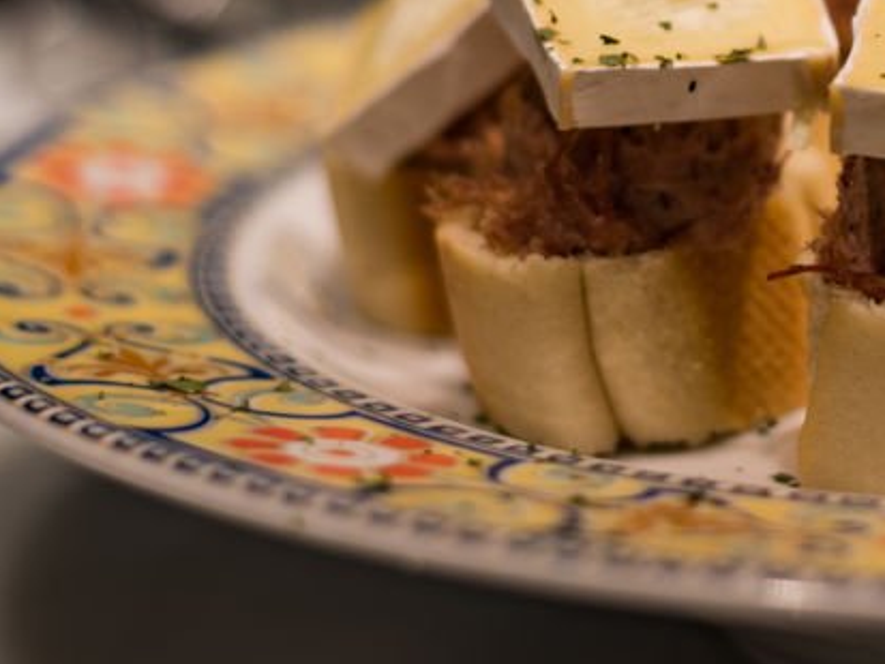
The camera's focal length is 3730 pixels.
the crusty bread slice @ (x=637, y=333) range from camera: 20.4 inches
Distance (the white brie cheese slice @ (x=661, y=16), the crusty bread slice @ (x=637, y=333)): 1.8 inches
